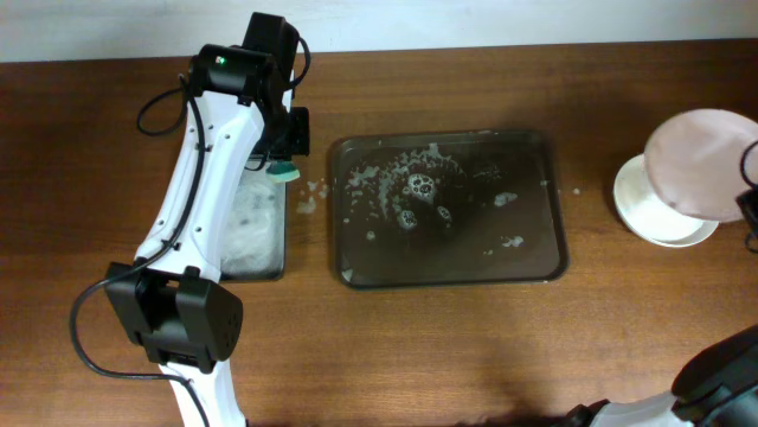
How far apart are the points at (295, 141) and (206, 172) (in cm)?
22.7
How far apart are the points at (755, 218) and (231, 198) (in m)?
0.67
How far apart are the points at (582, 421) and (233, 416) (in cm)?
44.3
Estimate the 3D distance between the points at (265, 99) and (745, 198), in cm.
63.2
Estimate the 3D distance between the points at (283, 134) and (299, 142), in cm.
3.4
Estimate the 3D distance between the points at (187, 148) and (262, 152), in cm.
20.2
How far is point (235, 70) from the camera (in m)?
0.53
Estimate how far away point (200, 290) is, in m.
0.46
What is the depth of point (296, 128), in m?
0.71
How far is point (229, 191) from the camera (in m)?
0.52
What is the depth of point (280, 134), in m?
0.67
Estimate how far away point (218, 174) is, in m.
0.50
